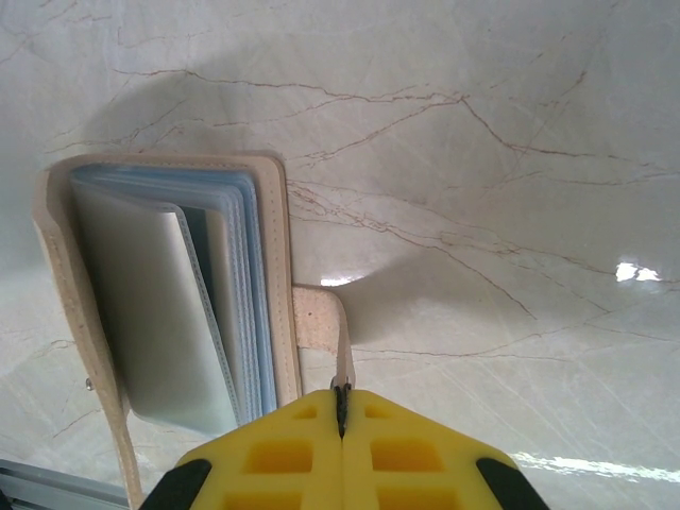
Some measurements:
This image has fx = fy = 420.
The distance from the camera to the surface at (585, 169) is 9 cm.
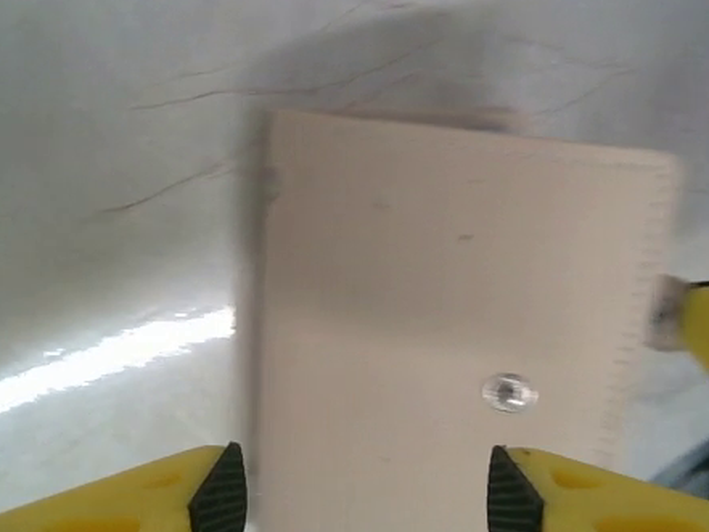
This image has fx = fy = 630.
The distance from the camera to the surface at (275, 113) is 13 cm.
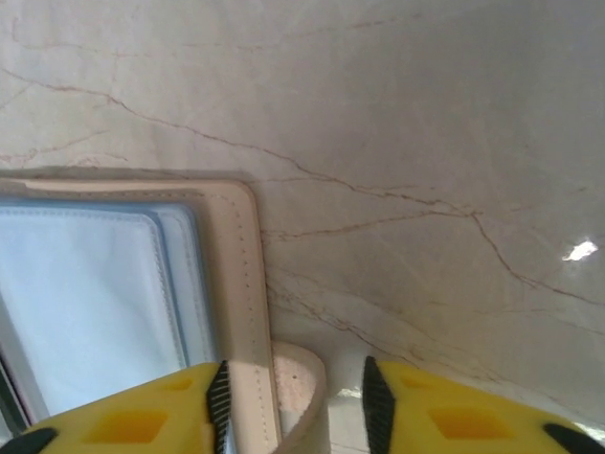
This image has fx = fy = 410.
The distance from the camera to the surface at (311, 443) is 8 cm.
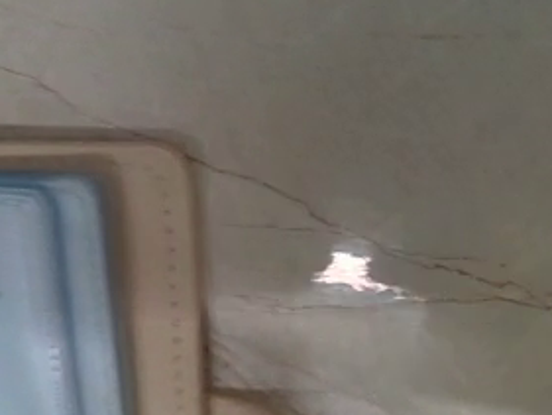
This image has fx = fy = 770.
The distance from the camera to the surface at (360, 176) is 11 cm.
